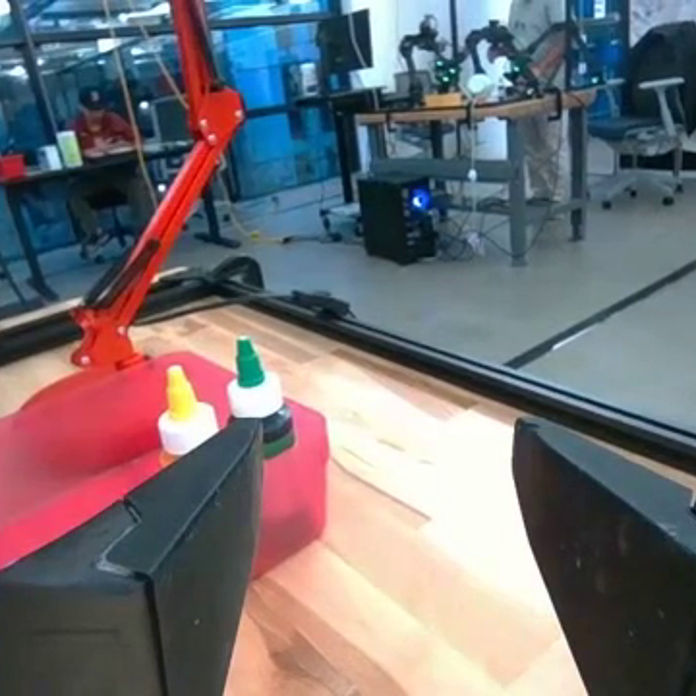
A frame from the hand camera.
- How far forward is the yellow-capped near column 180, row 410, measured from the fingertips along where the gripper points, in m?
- Something like 0.174 meters.
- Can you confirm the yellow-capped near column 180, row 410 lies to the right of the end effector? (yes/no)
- No.
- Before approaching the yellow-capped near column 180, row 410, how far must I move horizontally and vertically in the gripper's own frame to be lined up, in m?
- It's 0.087 meters to the left and 0.077 meters down.
